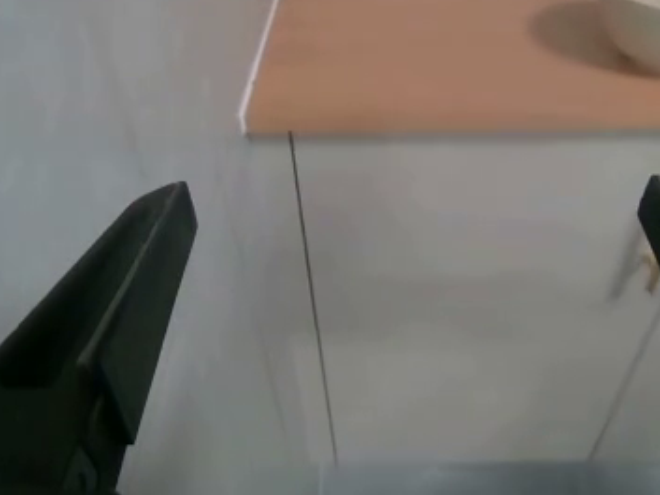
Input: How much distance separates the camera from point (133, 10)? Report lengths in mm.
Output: 272 mm
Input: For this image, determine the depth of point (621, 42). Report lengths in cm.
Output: 48.8 cm
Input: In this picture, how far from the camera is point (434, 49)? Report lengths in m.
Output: 0.524 m
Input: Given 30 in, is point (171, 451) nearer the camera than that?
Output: yes
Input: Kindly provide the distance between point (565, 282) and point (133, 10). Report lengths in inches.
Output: 19.9 in
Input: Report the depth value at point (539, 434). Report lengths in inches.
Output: 35.1 in
